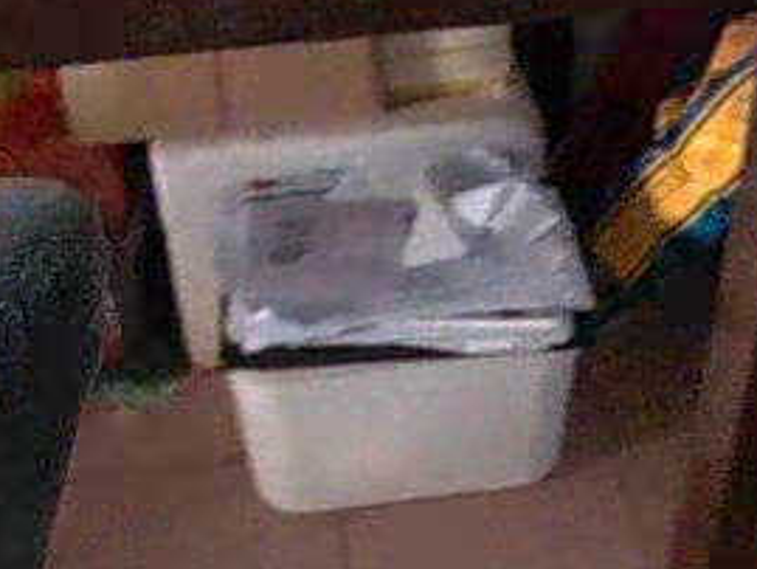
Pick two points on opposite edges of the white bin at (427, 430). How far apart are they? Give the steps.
Real span: about 29.1 cm
Opposite edges: (247, 441), (564, 422)
Span in pixels = sqrt((564 - 247)^2 + (441 - 422)^2) = 318 px
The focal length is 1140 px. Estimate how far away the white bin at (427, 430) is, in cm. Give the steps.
Depth = focal length * real span / span in pixels = 1140 * 29.1 / 318 = 104.3 cm
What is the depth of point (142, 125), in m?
1.087
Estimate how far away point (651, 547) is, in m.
1.042
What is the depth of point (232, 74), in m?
1.068
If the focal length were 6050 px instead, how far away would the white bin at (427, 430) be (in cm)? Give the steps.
Depth = focal length * real span / span in pixels = 6050 * 29.1 / 318 = 553.6 cm
